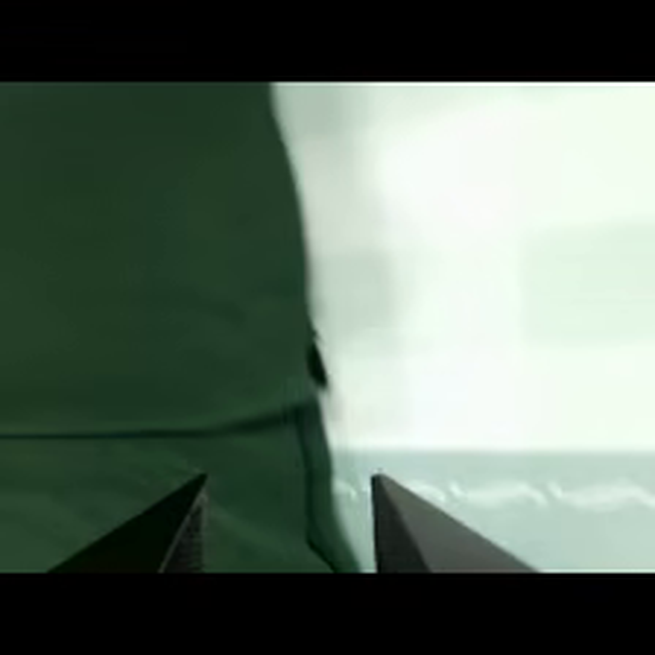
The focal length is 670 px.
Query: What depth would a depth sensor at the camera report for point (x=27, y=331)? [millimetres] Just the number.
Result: 311
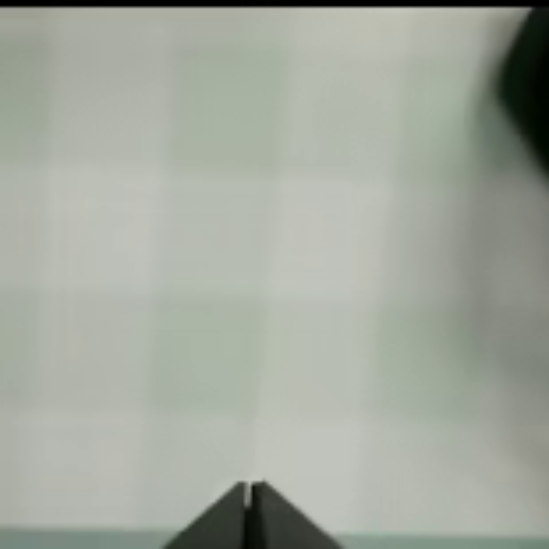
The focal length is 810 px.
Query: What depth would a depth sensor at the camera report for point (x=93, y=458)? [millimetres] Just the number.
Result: 289
